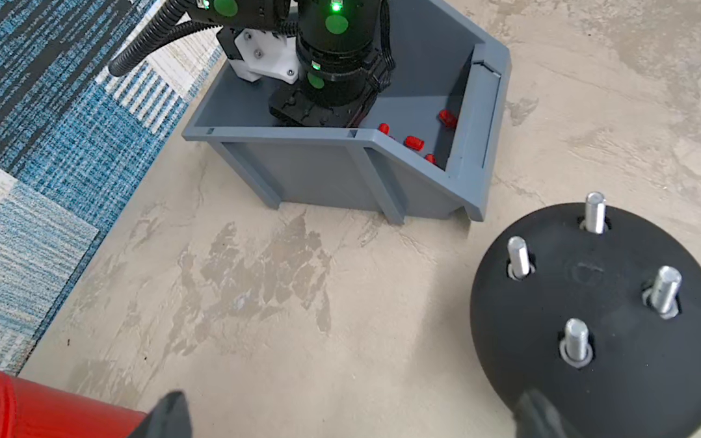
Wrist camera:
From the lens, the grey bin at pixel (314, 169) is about 36.0 cm away.
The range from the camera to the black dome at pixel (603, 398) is 19.2 cm.
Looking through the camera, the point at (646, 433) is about 19.0 cm away.
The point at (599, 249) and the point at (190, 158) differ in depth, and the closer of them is the point at (599, 249).
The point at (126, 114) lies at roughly 57.7 cm from the camera.
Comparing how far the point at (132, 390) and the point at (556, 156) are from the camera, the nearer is the point at (556, 156).
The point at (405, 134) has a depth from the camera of 42.8 cm.
